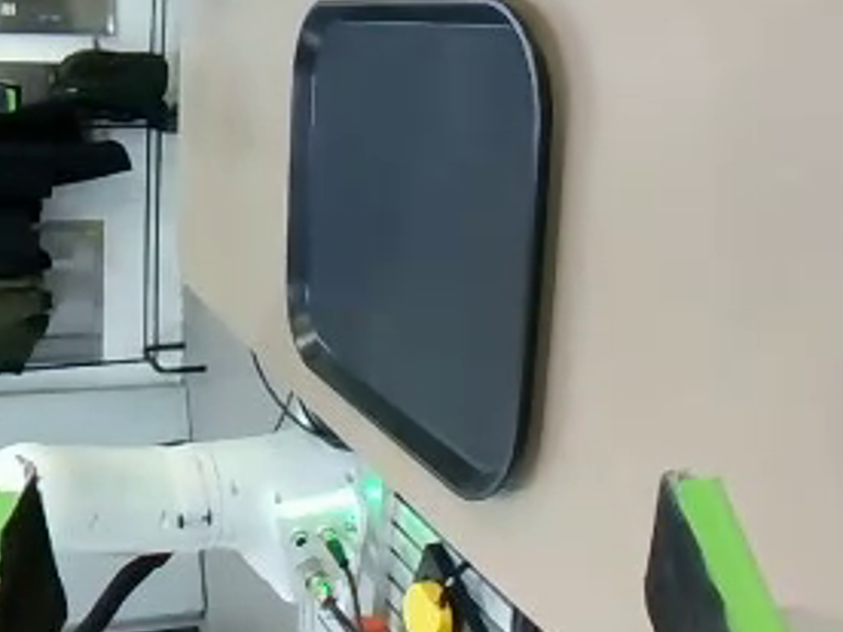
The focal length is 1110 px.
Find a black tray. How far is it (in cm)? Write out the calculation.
Pixel: (416, 270)
Edges: (411, 454), (424, 0)
Apparent size = √((424 - 411)² + (454 - 0)²) = 454 px
True size ≈ 26.6 cm
Distance from the camera = focal length × true size / apparent size = 1110 × 26.6 / 454 = 65.0 cm
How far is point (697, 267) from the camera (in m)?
0.422
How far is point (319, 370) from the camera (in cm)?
77.9
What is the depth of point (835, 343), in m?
0.351
